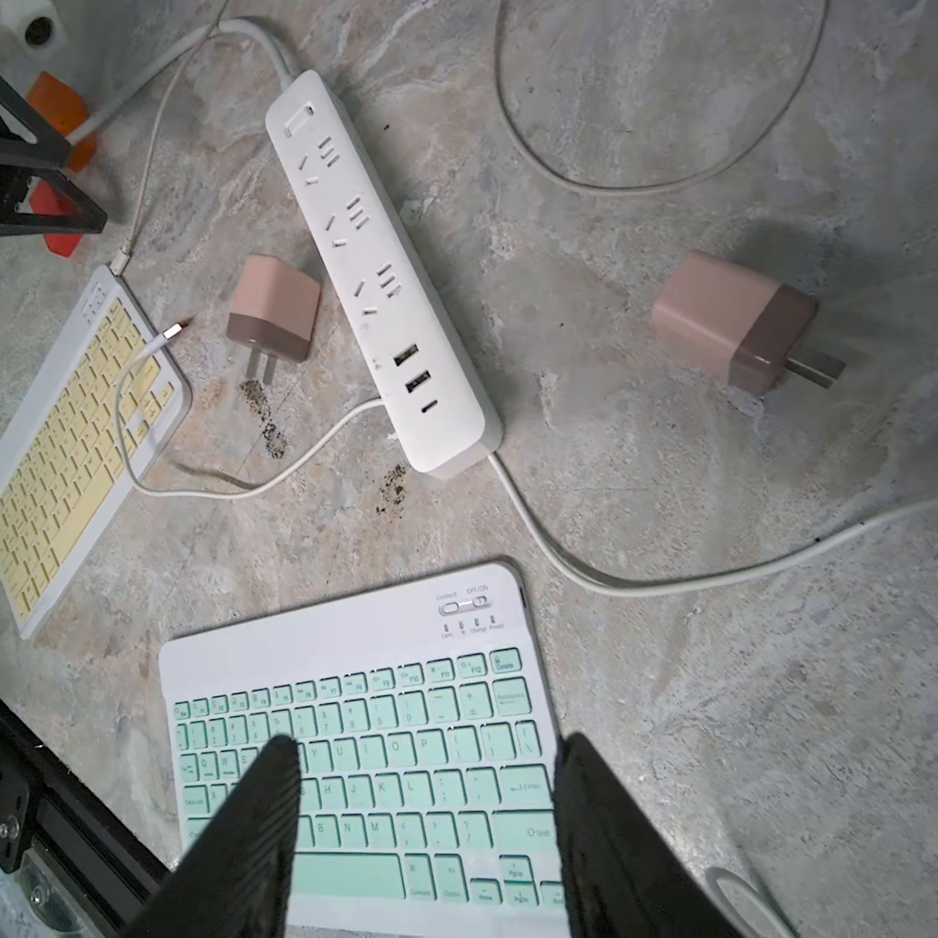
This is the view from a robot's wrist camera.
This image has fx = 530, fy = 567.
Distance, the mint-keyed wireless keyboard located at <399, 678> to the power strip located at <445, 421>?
0.122 m

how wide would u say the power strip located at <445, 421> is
Approximately 0.041 m.

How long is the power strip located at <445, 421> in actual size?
Estimated 0.216 m.

